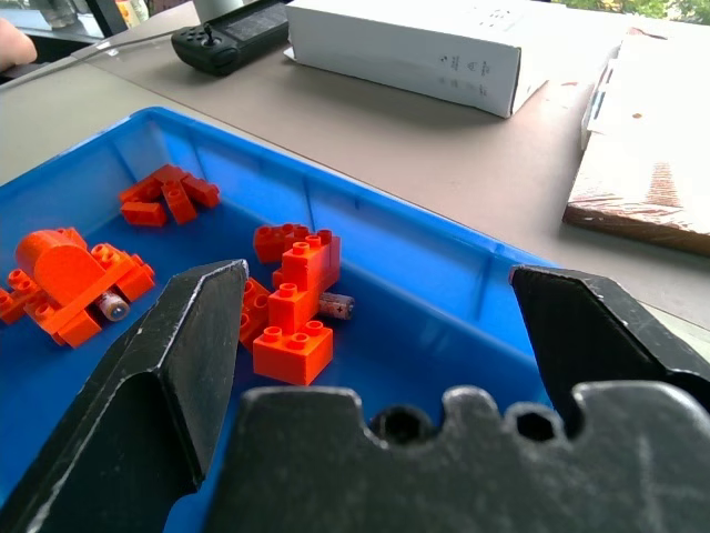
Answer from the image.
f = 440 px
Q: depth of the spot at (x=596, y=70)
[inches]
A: Approximately 15 inches.
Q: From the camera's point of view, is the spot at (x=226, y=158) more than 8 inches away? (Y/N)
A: Y
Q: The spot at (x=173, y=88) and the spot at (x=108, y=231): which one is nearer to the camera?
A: The closer one is the spot at (x=108, y=231).
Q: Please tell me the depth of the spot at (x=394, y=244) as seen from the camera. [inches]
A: 9 inches.
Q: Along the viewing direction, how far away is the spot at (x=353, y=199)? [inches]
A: Approximately 9 inches.
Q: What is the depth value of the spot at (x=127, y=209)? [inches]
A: The camera is 12 inches from the spot at (x=127, y=209).
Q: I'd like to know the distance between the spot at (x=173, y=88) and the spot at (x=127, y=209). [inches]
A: That's roughly 9 inches.
